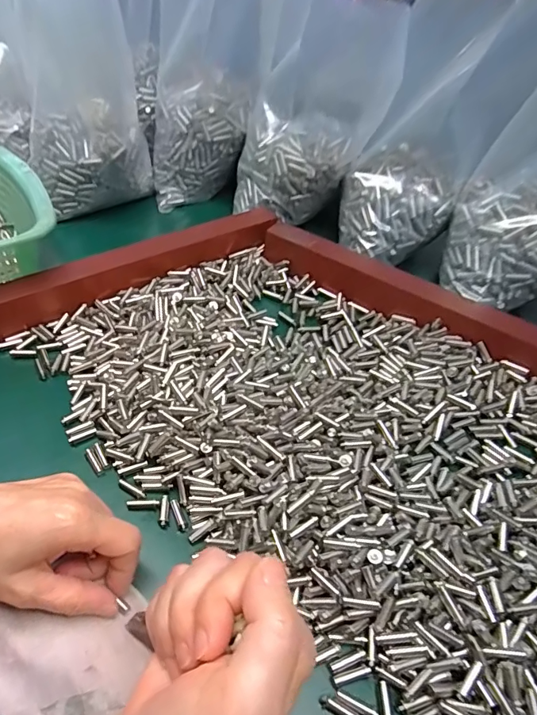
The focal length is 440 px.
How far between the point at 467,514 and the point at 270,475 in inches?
4.89

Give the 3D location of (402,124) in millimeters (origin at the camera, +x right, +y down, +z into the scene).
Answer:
(112, -201, 453)

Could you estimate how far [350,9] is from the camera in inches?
17.16

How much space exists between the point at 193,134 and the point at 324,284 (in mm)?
224

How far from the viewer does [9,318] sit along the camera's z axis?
0.345 meters

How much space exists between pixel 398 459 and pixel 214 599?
202 millimetres

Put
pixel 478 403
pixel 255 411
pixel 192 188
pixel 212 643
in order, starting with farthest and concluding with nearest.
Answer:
pixel 192 188 → pixel 478 403 → pixel 255 411 → pixel 212 643

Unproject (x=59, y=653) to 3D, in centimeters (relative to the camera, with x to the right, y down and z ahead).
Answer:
(-10.7, 15.3, 19.6)

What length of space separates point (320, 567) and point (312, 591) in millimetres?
15

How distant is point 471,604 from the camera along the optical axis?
0.822ft

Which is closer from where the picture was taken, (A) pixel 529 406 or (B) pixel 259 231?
(A) pixel 529 406

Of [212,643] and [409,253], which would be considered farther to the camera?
[409,253]

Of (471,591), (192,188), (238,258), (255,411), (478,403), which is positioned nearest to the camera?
(471,591)

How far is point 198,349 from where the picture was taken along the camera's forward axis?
1.165ft

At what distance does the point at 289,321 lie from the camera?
425 millimetres

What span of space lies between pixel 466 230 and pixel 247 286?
198mm

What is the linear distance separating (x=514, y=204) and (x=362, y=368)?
195 mm

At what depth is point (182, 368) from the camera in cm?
33.3

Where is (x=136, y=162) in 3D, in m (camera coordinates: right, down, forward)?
(-0.150, -0.211, 0.506)

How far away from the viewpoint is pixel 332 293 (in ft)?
1.515

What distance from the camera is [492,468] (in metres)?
0.331

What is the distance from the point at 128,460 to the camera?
0.938 ft

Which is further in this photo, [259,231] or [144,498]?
[259,231]
